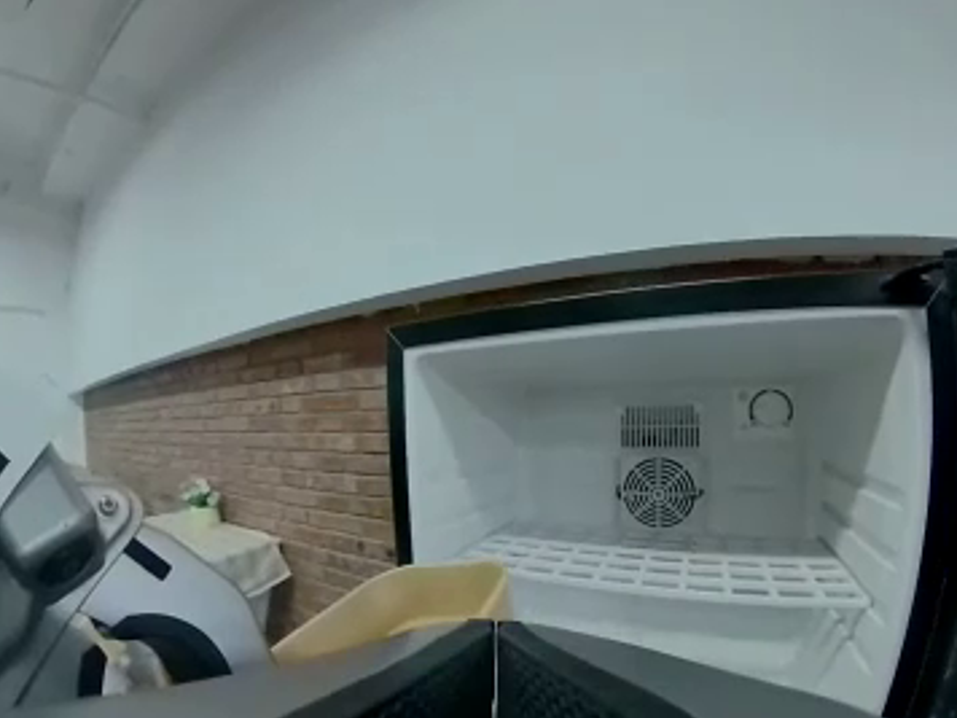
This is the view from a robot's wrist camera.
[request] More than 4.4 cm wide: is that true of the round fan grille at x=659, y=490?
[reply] yes
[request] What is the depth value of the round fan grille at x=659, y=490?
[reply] About 43.9 cm from the camera.
